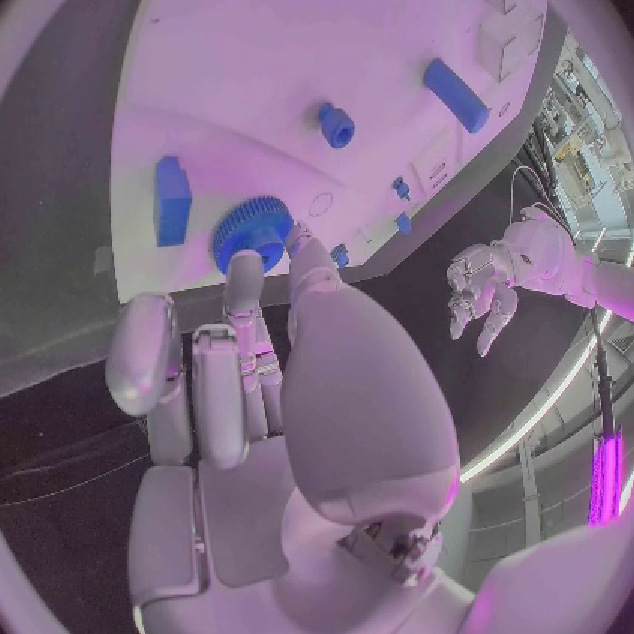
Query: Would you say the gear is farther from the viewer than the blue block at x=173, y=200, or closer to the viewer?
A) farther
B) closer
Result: A) farther
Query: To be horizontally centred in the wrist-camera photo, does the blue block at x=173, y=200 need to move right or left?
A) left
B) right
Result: B) right
